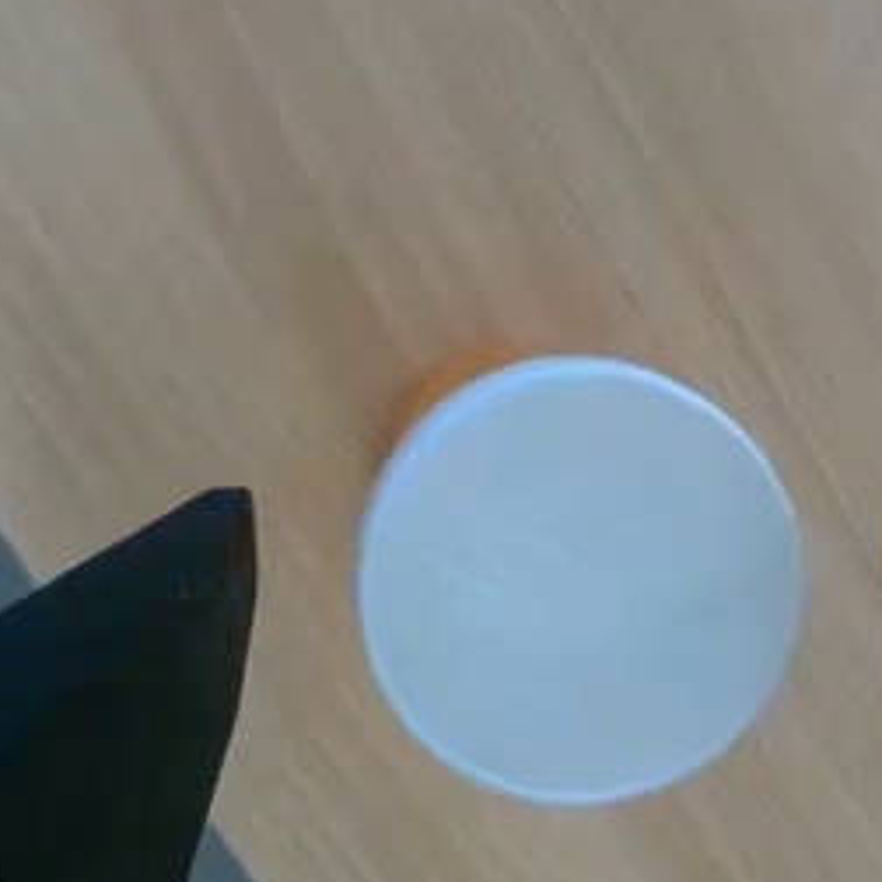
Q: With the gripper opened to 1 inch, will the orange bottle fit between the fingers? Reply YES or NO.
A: NO
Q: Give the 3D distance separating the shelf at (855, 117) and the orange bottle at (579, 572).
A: ~4.0 inches
